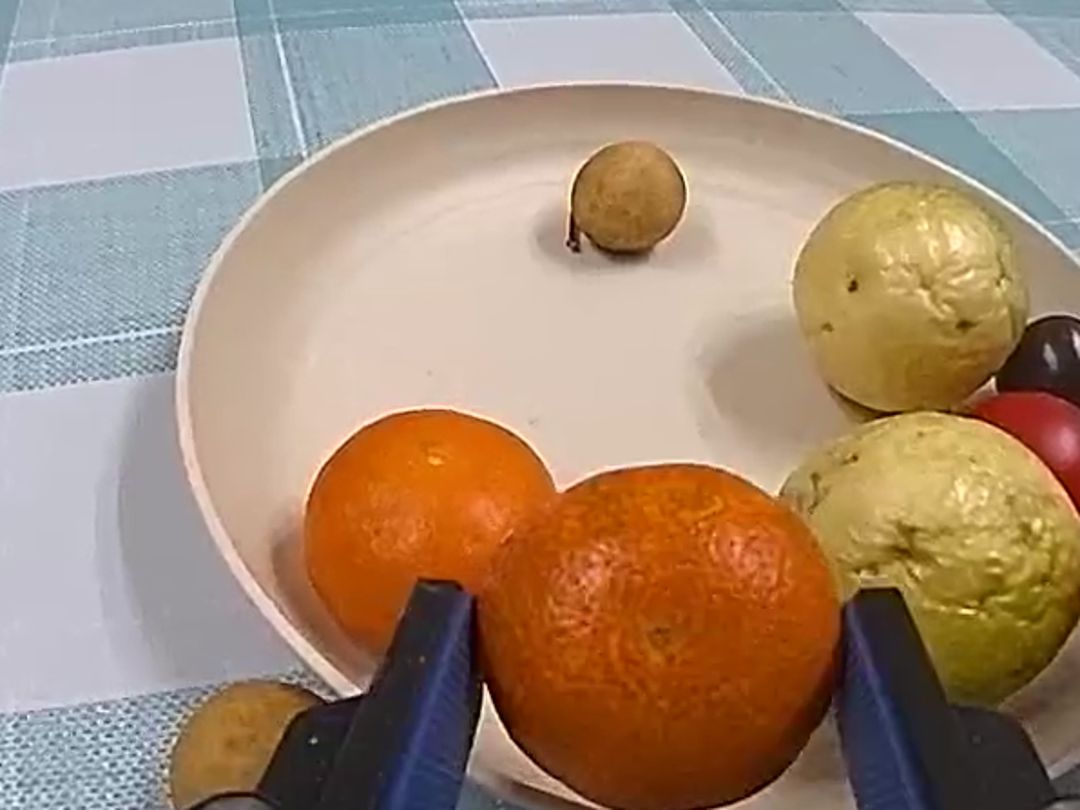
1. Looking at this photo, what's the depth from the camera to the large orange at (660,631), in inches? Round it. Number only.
4
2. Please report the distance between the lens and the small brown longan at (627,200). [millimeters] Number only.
279
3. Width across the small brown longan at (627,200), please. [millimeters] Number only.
30
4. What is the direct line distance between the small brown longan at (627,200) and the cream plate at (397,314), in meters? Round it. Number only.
0.06
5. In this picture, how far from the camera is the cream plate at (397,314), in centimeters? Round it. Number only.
26
